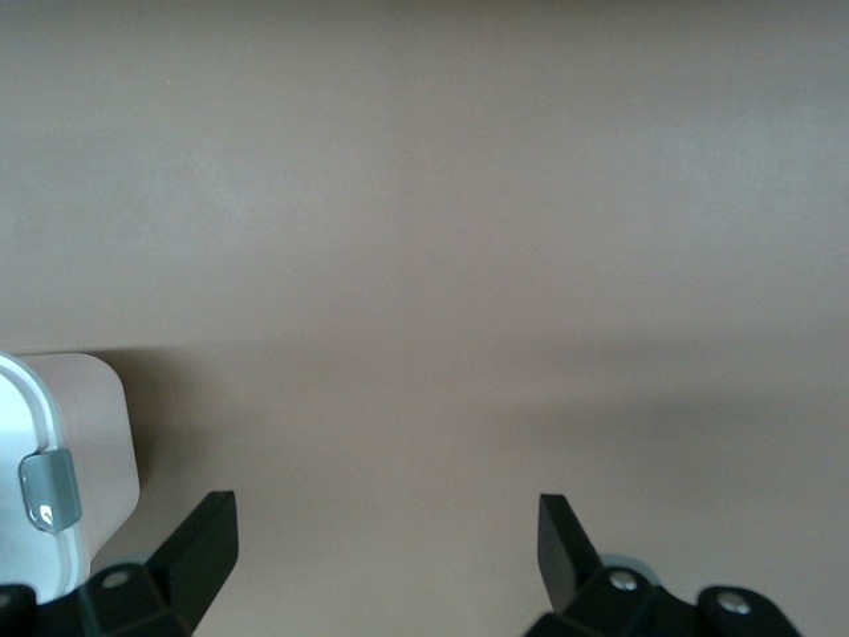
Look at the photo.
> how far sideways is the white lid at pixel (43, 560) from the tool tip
Left 12.0 in.
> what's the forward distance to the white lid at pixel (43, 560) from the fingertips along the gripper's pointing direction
9.6 in.
